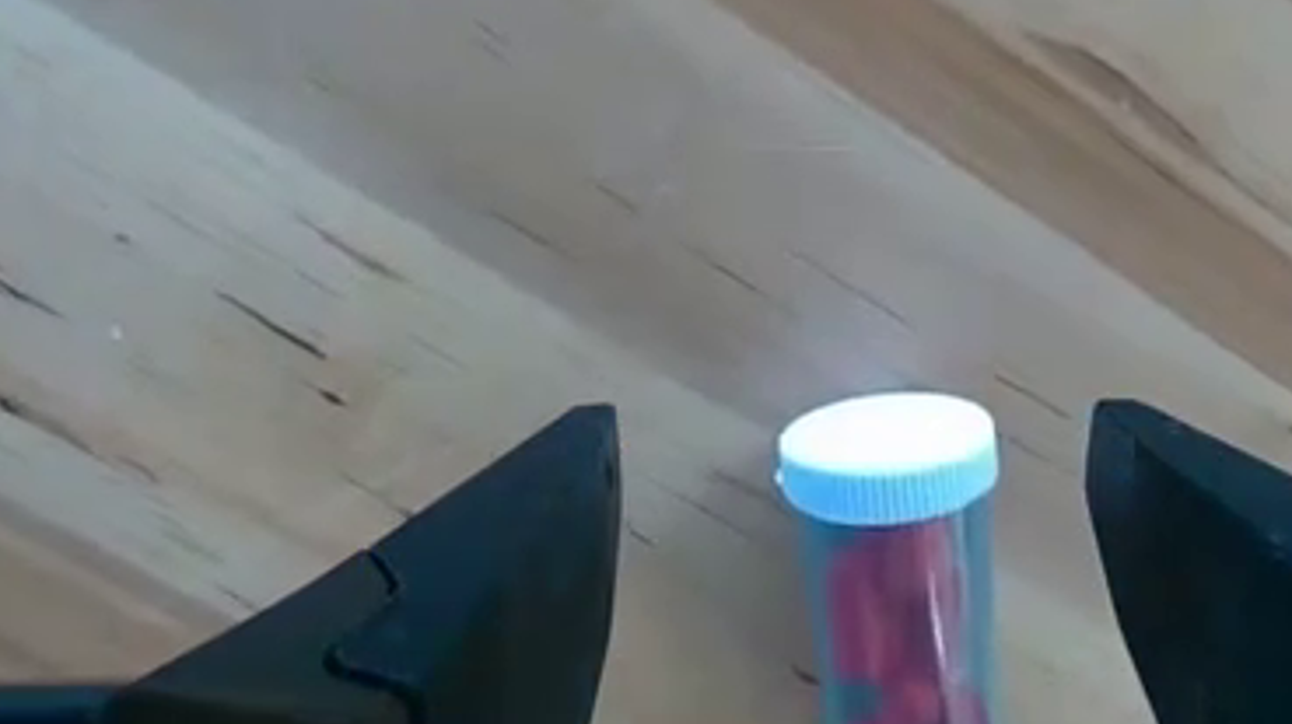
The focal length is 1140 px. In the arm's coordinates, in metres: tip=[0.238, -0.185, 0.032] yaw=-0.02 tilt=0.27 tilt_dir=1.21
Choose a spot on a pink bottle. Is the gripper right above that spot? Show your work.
Pink bottle: at (887, 638)
Where the gripper would land: (813, 354)
Gap right in the image ≈ 0.006 m
Gap up in the image ≈ -0.027 m
Image right, in the arm's axes = (cos(yaw), sin(yaw)) = (cos(-0.02), sin(-0.02)) = (1.000, -0.020)
Image up, in the arm's axes = (-sin(yaw), cos(yaw)) = (0.020, 1.000)
Move = gap right × image right + gap up × image up = 0.006 × (1.000, -0.020) + (-0.027) × (0.020, 1.000) = (0.005, -0.027) m
New position = tip + move = (0.238, -0.185) + (0.005, -0.027) = (0.243, -0.212) m
Length of the move = √(0.005² + (-0.027)²) = 0.027 m
Lined up (within 0.02 m)? 0.027 ≥ 0.02, so no
